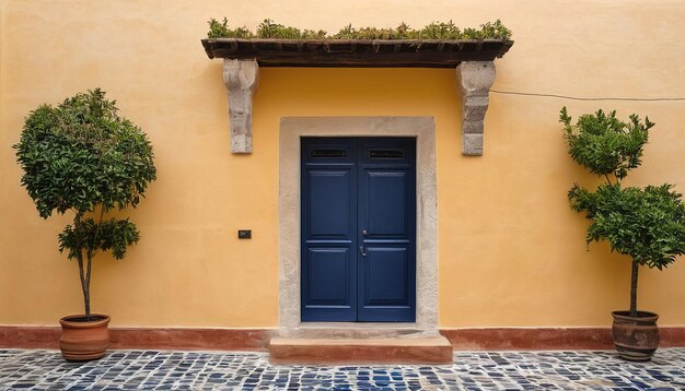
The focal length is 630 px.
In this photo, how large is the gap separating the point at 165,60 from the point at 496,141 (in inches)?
149

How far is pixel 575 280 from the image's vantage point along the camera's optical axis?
6934 mm

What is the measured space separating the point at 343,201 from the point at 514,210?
1915mm

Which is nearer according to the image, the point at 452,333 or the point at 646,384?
the point at 646,384

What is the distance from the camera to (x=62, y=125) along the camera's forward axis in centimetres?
613

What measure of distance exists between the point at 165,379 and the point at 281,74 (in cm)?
340

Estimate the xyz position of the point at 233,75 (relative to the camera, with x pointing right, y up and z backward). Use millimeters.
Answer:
(-1140, 1254, -6547)

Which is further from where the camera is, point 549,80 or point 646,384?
point 549,80

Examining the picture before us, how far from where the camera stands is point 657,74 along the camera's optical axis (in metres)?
7.03

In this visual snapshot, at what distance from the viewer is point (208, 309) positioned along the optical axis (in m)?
6.89

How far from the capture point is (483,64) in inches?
259

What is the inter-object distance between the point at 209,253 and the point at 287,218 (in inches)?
37.1

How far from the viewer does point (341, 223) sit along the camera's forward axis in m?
7.12

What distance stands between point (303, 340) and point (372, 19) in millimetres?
3610

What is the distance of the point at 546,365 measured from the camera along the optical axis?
631 cm

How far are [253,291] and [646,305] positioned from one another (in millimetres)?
4381

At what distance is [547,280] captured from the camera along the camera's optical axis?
6922 mm

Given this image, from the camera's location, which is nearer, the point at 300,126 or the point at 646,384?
the point at 646,384

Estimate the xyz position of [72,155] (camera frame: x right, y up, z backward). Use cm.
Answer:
(-256, 38, -594)

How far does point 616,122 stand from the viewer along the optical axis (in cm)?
657

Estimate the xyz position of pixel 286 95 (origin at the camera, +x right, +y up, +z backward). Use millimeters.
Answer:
(-627, 1114, -6957)
